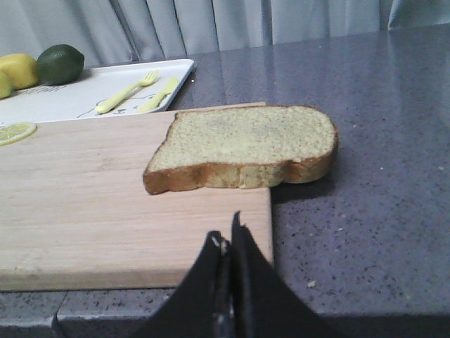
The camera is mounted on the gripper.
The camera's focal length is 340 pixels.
To reach the bread, the cutting board seen at 83,227 would have to move horizontally in the image, toward the right.
The answer for where the bread is vertically in the image relative to the cutting board seen at 83,227 is up.
